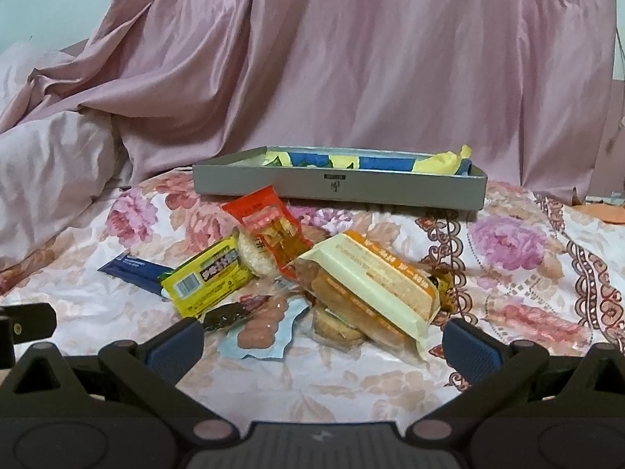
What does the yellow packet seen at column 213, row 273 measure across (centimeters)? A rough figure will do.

Something like 5 cm.

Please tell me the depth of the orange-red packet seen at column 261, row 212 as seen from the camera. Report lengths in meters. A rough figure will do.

Somewhere near 0.40 m.

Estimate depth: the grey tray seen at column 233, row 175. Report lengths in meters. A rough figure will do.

0.42 m, roughly.

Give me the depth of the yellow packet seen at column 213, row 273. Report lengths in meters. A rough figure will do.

0.36 m from the camera.

